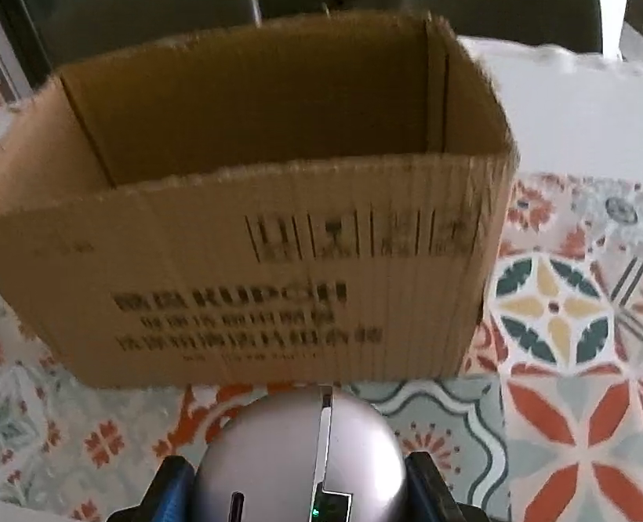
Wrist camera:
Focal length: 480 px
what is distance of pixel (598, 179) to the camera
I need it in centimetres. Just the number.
37.1
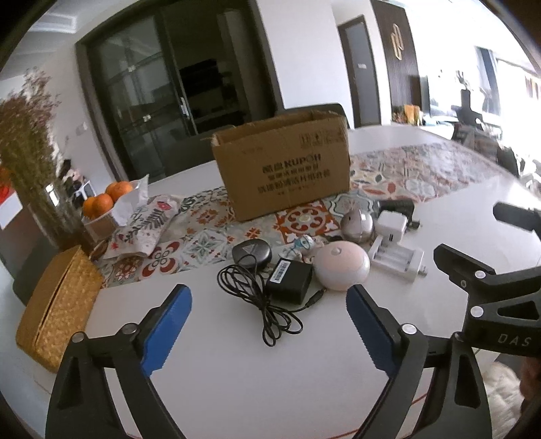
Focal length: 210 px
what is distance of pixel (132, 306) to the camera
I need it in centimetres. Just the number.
27.4
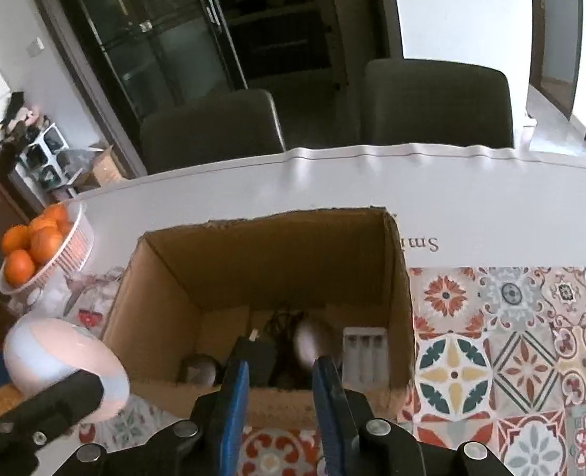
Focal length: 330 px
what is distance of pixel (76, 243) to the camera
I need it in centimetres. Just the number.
51.6
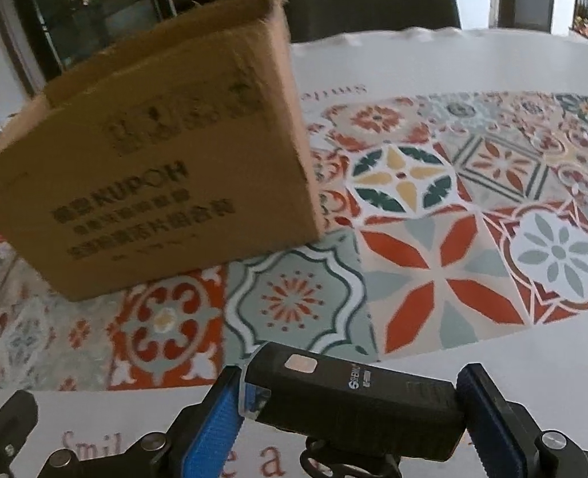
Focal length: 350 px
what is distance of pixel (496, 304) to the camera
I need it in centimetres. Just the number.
17.8
